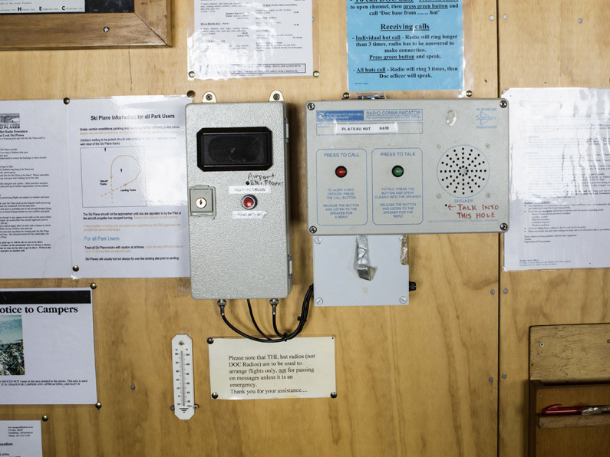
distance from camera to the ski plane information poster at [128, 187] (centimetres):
98
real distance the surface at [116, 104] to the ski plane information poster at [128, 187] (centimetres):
14
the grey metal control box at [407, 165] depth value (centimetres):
89
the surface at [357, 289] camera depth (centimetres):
95
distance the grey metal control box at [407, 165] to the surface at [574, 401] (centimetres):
50
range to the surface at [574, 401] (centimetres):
97
